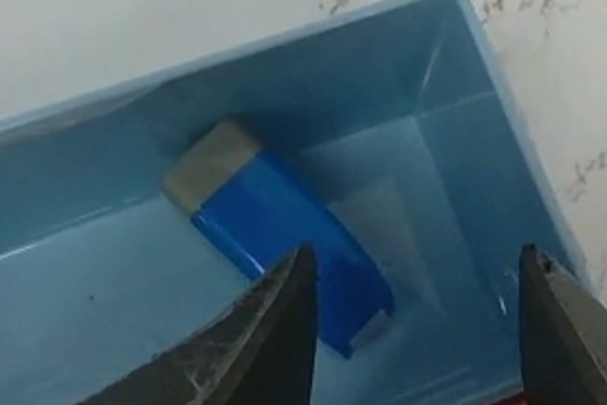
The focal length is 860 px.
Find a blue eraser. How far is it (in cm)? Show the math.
Position in the image: (238, 194)
Endpoints: (191, 149), (371, 321)
Span in pixels = √((371 − 191)² + (321 − 149)²) = 249 px
True span ≈ 5.0 cm
Distance from the camera = focal length × true span ÷ span in pixels = 860 × 5.0 ÷ 249 = 17.3 cm
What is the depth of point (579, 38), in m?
0.240
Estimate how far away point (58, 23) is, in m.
0.219
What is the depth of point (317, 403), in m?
0.210
